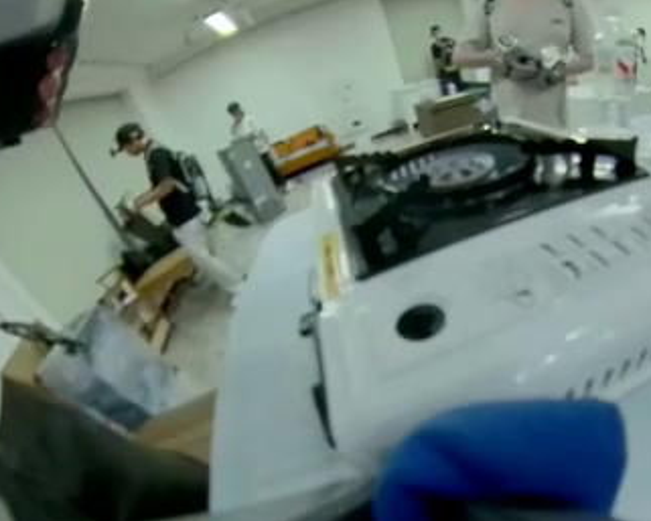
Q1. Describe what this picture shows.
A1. A tilted, blurry view of a white portable stove with a black top on a white table, with several people and assorted boxes and equipment in a white-walled room behind it.

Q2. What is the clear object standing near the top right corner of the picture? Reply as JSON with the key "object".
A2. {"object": "plastic bottle"}

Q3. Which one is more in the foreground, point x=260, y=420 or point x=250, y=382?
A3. Point x=260, y=420 is closer.

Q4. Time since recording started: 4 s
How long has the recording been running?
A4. 4 seconds

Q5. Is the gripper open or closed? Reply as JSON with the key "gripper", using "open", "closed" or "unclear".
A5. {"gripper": "unclear"}

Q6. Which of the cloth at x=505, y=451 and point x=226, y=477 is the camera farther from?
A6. Point x=226, y=477 is further away.

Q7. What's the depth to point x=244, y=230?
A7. It's 438.2cm away.

